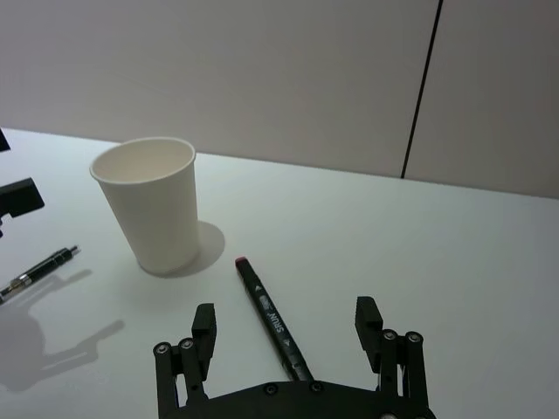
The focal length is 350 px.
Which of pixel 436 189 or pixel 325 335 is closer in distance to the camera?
pixel 325 335

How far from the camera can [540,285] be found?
34.3 centimetres

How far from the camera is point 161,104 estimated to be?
522mm

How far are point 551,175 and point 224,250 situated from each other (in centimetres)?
41.9

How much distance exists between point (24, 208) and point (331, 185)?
0.36 m

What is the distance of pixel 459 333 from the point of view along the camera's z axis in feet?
1.00

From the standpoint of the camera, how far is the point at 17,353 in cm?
28.7

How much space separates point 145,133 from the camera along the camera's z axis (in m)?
0.56

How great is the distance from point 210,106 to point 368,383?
0.41 m

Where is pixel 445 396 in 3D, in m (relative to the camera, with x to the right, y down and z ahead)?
(0.130, 0.145, 0.264)

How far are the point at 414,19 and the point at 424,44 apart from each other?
0.03 metres

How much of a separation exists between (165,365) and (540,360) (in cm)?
30.8

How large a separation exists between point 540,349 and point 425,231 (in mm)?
155

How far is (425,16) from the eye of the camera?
371mm

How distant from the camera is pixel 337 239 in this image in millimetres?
395

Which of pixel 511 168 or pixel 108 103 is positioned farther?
pixel 108 103

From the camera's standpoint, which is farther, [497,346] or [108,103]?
[108,103]

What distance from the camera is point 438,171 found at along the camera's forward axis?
473mm

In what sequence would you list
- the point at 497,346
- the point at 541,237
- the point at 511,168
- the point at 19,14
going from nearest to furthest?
the point at 497,346 < the point at 541,237 < the point at 511,168 < the point at 19,14

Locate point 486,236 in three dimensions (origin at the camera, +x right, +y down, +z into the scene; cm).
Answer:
(24.2, 3.1, 39.7)

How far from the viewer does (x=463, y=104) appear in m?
0.41

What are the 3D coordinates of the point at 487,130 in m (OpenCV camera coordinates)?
(0.260, -0.099, 0.423)

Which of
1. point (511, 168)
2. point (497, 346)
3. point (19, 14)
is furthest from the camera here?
point (19, 14)
